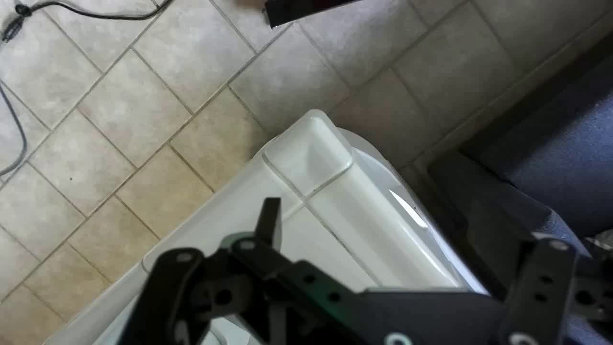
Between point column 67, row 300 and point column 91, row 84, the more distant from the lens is point column 67, row 300.
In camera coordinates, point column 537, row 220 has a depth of 692 mm.
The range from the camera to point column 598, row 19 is 1086 mm.
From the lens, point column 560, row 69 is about 1127 mm away.
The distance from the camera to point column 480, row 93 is 1174 mm.
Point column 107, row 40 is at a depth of 1241 mm.
